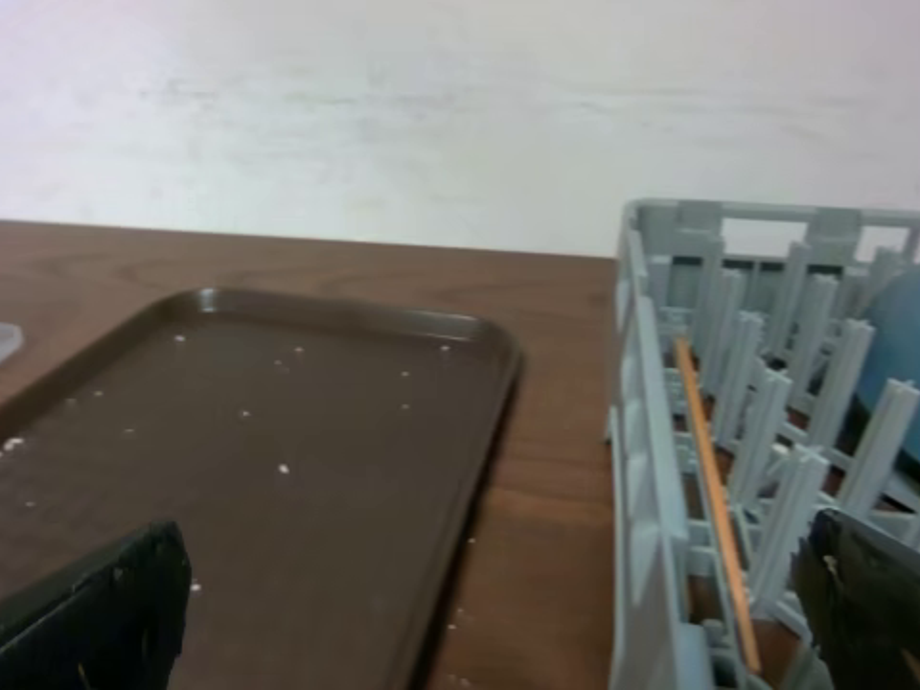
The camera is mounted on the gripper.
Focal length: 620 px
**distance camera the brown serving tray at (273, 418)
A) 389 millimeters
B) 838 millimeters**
A

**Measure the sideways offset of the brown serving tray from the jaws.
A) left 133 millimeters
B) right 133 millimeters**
A

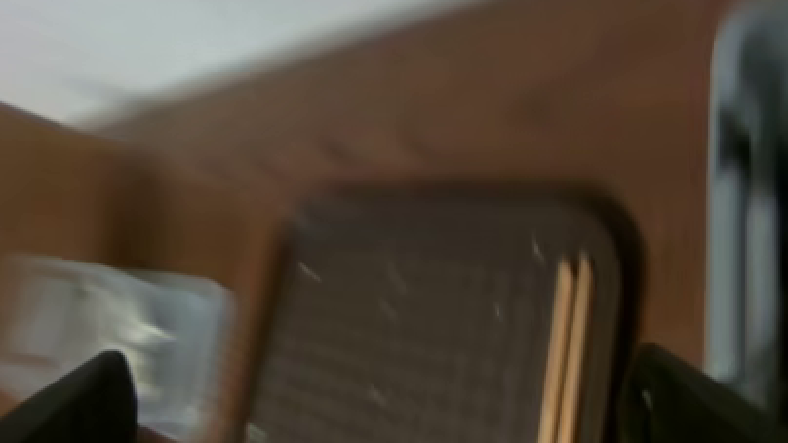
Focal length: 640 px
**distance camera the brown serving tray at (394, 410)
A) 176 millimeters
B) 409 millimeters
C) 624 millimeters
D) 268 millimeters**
B

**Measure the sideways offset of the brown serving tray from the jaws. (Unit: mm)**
right 15 millimeters

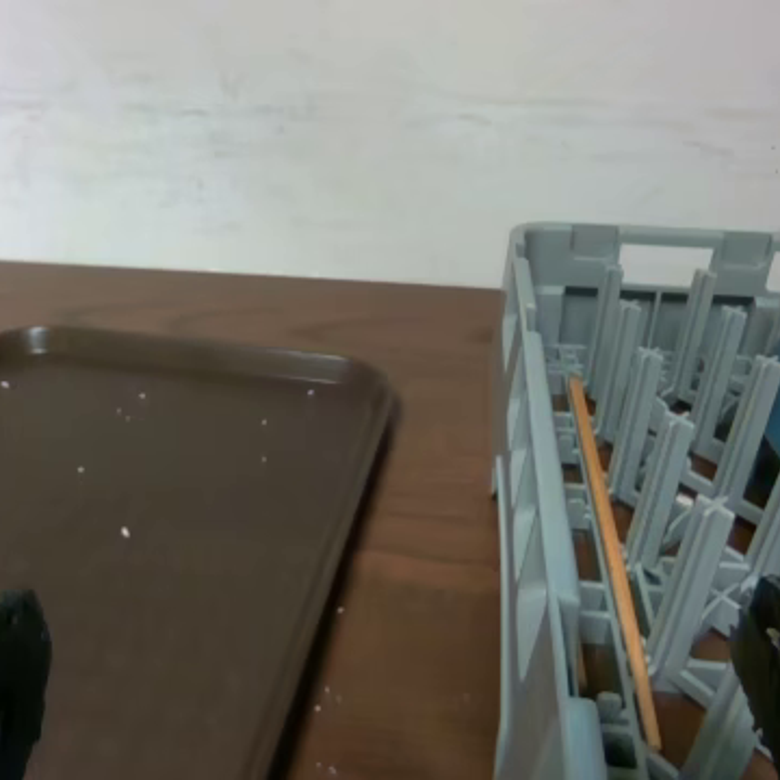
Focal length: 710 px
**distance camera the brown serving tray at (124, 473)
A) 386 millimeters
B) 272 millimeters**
A

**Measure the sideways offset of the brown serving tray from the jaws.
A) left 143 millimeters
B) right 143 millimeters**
A

